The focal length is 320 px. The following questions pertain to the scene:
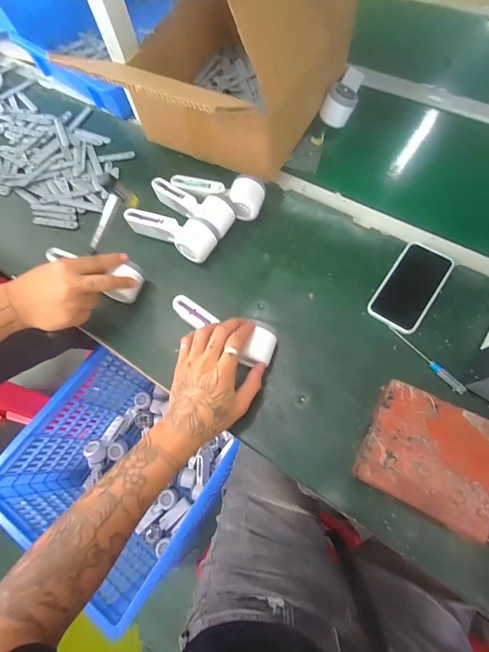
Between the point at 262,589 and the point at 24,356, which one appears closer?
the point at 262,589

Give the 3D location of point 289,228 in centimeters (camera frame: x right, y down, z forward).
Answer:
(7.8, -16.9, 55.4)

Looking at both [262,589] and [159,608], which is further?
[159,608]

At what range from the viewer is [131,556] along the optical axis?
898mm

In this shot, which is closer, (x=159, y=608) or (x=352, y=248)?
(x=352, y=248)

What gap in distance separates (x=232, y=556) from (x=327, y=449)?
0.256 metres

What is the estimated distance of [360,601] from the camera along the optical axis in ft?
1.538

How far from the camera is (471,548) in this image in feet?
1.218

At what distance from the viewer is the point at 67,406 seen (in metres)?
0.893

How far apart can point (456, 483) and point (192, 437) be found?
30.8 centimetres

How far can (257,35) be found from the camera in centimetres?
41.0

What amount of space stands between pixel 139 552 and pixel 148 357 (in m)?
0.768

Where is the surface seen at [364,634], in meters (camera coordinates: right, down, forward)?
(0.164, 0.423, 0.438)

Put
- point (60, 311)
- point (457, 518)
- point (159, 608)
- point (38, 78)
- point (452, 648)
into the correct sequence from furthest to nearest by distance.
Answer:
1. point (159, 608)
2. point (38, 78)
3. point (452, 648)
4. point (60, 311)
5. point (457, 518)

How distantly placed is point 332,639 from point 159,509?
0.747 metres

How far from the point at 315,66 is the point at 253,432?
61.0cm

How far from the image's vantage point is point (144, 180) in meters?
0.642

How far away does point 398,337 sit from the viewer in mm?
470

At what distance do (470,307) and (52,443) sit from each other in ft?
3.420

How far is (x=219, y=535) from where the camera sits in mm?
551

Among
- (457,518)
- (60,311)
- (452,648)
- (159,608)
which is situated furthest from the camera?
(159,608)

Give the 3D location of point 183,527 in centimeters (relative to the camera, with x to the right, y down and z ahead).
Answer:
(-13.8, 45.5, 72.0)

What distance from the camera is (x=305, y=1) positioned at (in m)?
0.447
